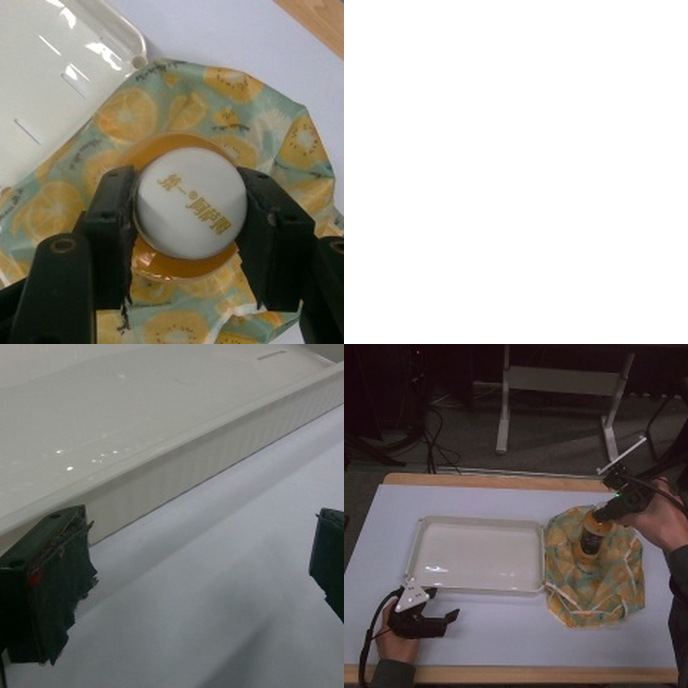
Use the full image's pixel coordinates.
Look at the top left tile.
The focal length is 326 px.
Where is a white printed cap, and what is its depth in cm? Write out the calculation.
Location: (192, 198)
Edge pixels: (190, 145), (190, 259)
Apparent span = 259 - 145 = 114 px
Actual span ≈ 3.3 cm
Distance = focal length × actual span / apparent span = 326 × 3.3 / 114 = 9.4 cm
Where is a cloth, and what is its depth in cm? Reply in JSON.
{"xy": [195, 105], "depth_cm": 28.4}
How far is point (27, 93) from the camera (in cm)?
31.7
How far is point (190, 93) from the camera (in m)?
0.28
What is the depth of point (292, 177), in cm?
24.4
